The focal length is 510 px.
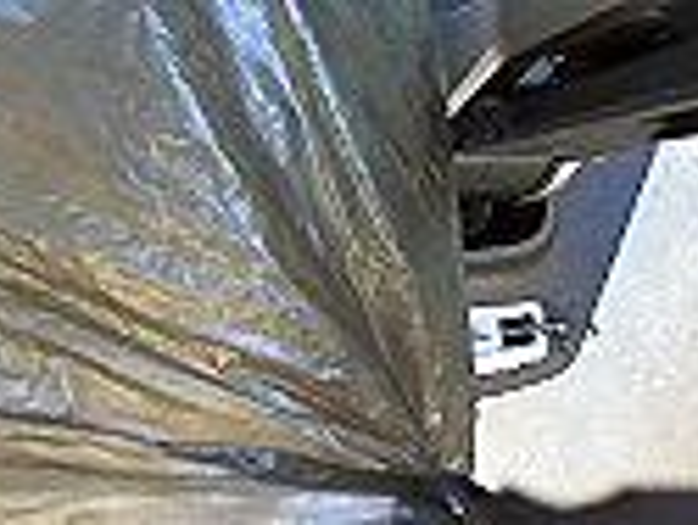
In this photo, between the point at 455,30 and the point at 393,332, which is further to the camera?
the point at 455,30

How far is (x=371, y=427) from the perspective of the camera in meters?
0.123

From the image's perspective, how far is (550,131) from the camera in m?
0.258

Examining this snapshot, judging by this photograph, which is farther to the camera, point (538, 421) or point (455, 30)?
point (538, 421)

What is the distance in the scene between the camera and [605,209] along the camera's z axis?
1.772 ft

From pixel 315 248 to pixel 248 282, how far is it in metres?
0.020

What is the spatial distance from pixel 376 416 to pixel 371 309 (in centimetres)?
2.6

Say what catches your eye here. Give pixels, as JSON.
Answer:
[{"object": "trash bag", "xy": [181, 237]}]

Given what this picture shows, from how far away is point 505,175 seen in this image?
0.434 metres

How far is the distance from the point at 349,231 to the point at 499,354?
15.77 inches

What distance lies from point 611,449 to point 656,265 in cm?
43.1

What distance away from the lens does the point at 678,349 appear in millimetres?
1212

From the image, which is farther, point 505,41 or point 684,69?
point 505,41

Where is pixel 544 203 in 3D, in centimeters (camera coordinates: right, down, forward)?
(18.8, -5.7, 49.1)

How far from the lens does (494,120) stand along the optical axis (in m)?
0.287

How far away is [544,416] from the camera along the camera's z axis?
42.50 inches

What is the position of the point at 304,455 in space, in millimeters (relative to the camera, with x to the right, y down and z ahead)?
(-11, 46, 120)

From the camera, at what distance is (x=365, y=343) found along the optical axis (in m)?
0.128
